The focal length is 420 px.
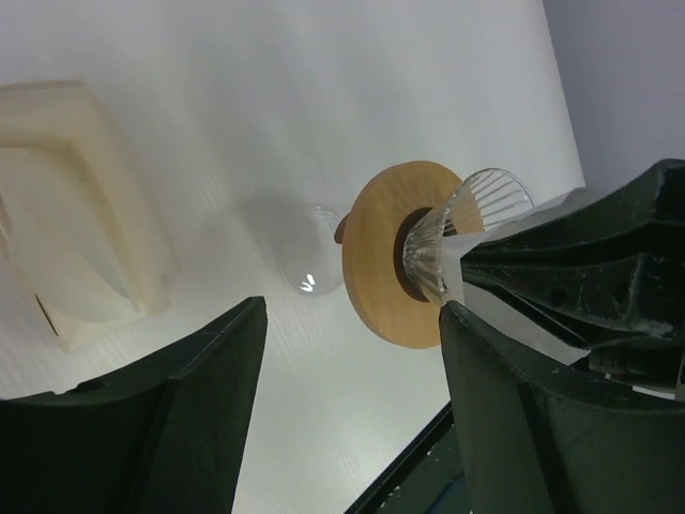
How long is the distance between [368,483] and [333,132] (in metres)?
0.355

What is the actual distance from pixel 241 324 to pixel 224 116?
262mm

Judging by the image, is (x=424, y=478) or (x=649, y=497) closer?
(x=649, y=497)

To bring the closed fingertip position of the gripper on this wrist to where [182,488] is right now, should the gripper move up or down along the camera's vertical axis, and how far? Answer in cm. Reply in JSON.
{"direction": "down", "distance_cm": 2.6}

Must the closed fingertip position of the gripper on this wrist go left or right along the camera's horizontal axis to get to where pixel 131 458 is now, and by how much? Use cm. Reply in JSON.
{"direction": "left", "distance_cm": 3.4}

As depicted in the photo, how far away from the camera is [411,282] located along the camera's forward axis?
0.842 ft

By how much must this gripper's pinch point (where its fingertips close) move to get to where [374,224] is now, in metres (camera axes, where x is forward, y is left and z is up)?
(0.092, -0.014, 0.038)

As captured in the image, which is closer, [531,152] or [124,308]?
[124,308]

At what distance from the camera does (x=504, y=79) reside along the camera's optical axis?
0.548m

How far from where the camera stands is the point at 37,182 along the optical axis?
0.182 meters

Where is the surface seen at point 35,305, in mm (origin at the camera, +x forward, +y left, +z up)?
(265, 200, -31)

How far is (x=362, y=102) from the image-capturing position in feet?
1.359

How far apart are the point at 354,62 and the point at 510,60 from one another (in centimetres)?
26.7

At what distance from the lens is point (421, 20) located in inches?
18.04

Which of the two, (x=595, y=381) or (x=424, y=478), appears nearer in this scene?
(x=595, y=381)

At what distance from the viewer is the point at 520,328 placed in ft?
0.621

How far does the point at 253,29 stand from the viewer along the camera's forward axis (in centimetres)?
34.6

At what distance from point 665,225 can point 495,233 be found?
91 millimetres

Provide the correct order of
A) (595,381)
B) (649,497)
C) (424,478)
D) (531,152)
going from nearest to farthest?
(649,497), (595,381), (424,478), (531,152)

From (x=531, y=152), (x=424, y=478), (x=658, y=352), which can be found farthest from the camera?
(x=531, y=152)

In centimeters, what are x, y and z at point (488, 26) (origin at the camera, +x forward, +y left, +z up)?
(52.8, -17.9, 29.5)

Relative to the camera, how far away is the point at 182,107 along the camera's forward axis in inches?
12.41

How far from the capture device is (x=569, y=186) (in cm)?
65.2

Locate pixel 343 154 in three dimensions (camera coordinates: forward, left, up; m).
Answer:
(0.402, 0.005, 0.099)

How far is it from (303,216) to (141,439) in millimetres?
320

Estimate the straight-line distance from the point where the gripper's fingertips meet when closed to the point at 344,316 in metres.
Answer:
0.260

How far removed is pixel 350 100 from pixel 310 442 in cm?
32.8
